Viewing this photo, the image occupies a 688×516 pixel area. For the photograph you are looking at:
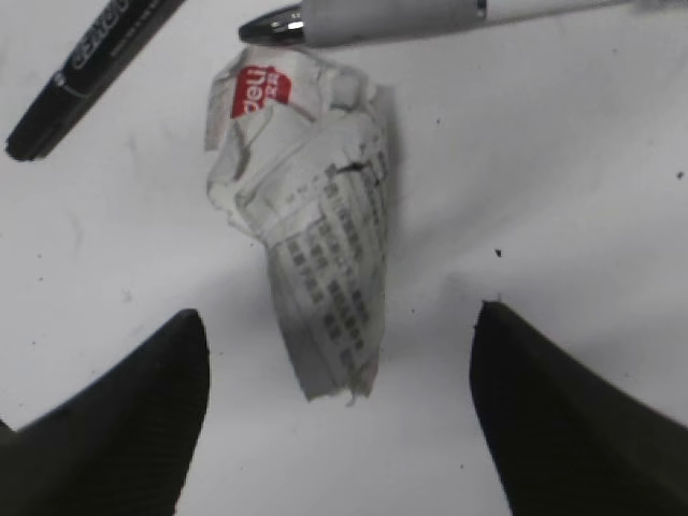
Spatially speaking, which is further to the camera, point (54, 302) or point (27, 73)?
point (54, 302)

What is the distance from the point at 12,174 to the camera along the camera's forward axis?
14.5 centimetres

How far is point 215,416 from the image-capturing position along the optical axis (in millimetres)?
175

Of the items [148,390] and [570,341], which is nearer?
[148,390]

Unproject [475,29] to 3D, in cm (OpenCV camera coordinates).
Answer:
(2.9, -4.7, 11.9)

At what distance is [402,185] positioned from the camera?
0.135 metres

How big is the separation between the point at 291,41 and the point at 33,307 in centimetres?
11.5

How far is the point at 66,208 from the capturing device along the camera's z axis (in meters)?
0.147

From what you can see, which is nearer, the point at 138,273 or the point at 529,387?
the point at 529,387

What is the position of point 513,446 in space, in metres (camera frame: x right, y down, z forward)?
(0.031, 0.039, 0.100)

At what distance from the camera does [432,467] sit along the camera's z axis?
17.4cm

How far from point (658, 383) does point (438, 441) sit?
2.62 inches

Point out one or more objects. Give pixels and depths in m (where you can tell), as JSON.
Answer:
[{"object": "silver pen", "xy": [387, 16], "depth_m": 0.117}, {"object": "black marker", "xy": [91, 55], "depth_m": 0.124}, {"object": "waste paper", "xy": [313, 215]}]

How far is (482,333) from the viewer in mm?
115

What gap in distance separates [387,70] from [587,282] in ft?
0.251

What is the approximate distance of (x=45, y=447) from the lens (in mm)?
67

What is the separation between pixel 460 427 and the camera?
0.545 ft

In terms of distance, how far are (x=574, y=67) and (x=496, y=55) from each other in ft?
0.058
